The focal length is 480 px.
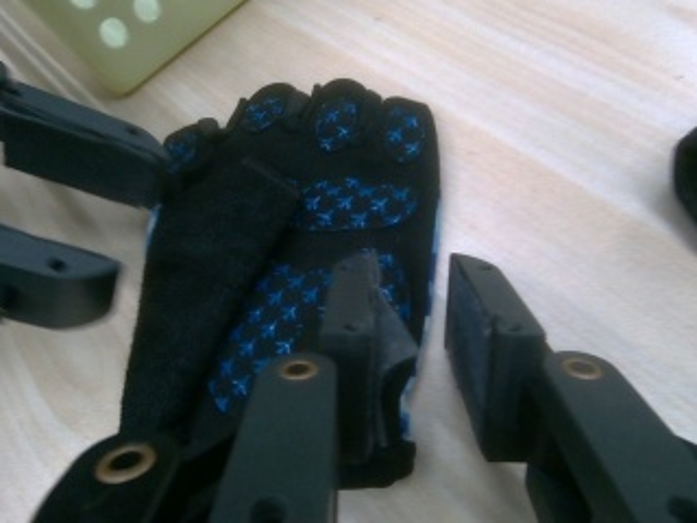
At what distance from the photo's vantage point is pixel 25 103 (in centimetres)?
12.5

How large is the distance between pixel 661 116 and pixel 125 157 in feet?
0.488

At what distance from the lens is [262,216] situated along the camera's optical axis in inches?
5.10

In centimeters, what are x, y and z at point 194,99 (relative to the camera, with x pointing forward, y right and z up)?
(17.8, -5.7, 6.0)

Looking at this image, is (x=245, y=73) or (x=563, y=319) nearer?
(x=563, y=319)

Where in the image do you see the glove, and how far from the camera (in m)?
[343, 197], 0.132 m

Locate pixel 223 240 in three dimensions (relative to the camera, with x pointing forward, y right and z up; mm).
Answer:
(128, -33, 6)

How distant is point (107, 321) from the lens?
14.2 centimetres

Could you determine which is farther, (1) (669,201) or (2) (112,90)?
(2) (112,90)

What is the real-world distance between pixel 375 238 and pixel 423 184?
2.1 cm

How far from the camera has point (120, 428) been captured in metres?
0.095

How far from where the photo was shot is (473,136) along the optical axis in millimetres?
138

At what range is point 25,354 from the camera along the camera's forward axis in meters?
0.145

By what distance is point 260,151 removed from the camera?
5.77 inches

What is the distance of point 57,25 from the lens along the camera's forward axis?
0.518ft

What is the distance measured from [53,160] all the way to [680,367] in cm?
16.6

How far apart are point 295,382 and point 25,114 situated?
4.40 inches

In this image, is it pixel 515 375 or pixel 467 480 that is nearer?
pixel 515 375
